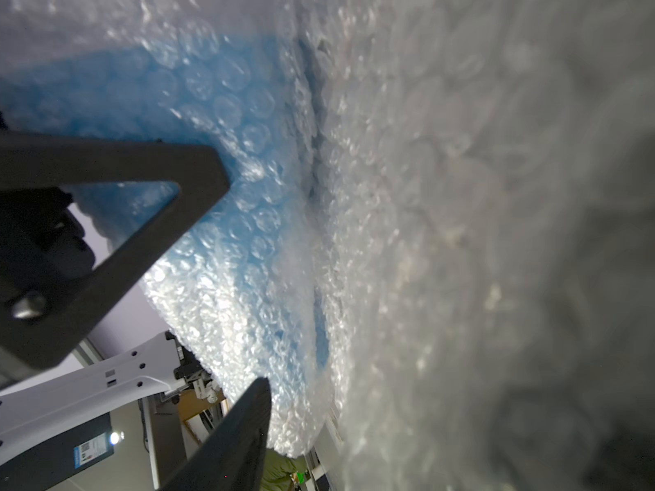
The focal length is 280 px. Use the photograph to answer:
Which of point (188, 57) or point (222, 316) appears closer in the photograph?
point (188, 57)

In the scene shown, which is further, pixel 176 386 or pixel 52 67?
pixel 176 386

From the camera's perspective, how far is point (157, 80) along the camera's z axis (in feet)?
0.26

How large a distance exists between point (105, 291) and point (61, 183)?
0.03 m

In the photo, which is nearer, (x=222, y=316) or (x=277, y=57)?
(x=277, y=57)

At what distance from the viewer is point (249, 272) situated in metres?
0.11

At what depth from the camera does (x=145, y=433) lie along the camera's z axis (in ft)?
2.66

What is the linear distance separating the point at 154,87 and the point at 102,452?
1.01 meters

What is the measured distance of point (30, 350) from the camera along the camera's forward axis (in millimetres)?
83

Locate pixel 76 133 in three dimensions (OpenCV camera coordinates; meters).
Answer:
(-0.071, -0.030, 0.082)

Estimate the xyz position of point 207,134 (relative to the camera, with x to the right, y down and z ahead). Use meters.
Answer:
(-0.037, -0.032, 0.088)

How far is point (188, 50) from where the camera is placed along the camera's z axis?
76 millimetres

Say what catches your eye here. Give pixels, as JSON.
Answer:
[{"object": "wrapped glass", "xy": [221, 140]}]

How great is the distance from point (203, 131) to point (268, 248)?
0.04m

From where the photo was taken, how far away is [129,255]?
9.1cm

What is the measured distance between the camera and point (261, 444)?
89 mm

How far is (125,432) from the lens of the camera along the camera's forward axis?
0.80 meters

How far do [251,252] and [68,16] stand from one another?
0.251 feet
